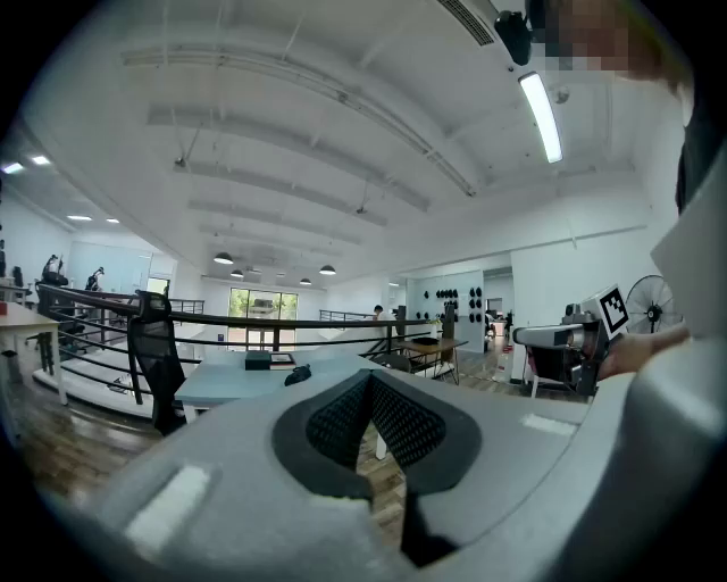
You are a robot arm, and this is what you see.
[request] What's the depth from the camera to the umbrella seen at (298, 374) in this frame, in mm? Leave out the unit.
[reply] 804
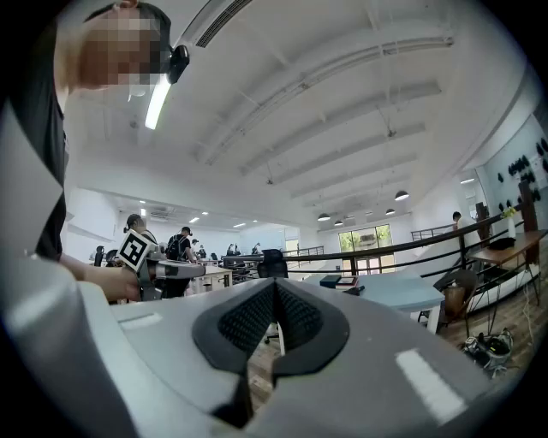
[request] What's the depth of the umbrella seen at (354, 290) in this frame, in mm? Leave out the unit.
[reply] 767
